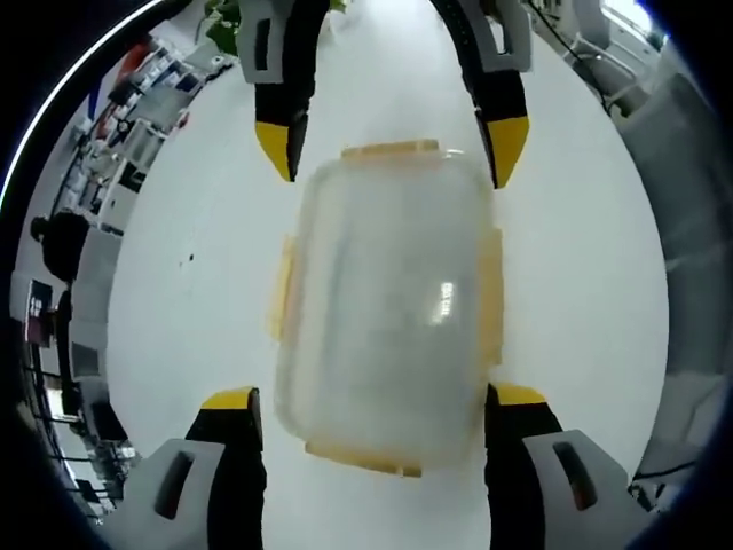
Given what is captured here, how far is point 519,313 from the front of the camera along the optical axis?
0.511 ft

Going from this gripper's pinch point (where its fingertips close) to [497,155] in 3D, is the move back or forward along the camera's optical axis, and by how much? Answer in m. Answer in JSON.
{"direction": "back", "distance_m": 0.025}

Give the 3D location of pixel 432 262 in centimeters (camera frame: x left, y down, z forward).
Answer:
(-4.6, -1.0, 18.3)

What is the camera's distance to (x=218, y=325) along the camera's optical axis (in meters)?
0.229

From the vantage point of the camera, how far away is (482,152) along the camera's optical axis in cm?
19.2

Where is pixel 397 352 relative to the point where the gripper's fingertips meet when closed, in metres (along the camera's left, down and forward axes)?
(-0.021, 0.006, 0.049)

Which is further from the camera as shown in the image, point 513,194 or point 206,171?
point 206,171

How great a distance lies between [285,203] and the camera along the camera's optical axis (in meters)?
0.239

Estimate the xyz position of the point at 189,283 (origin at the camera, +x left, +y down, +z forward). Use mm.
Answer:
(250, 10, 263)

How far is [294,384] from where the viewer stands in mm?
189

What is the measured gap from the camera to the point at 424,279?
181mm

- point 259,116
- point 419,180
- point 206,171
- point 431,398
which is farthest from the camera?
point 206,171

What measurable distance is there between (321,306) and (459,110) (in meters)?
0.251

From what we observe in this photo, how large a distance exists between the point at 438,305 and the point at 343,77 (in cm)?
36.3

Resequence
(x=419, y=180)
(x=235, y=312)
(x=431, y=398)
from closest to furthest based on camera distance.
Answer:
(x=431, y=398)
(x=419, y=180)
(x=235, y=312)

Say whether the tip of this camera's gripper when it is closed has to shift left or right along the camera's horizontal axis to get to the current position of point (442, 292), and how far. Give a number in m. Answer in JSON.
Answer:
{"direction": "right", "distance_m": 0.054}

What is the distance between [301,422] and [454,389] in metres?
0.132

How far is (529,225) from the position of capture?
0.167 meters

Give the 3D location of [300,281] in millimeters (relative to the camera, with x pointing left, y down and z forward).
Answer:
(64, 5, 211)

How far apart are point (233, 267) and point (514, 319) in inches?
10.94

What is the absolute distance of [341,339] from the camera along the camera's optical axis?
0.616 ft

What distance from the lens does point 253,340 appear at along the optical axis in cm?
21.1

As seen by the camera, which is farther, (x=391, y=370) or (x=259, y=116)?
(x=391, y=370)

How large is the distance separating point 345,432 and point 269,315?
0.409ft

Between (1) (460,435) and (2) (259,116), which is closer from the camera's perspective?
(2) (259,116)

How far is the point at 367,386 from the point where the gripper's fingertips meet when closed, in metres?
0.060

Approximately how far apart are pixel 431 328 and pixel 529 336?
0.253ft
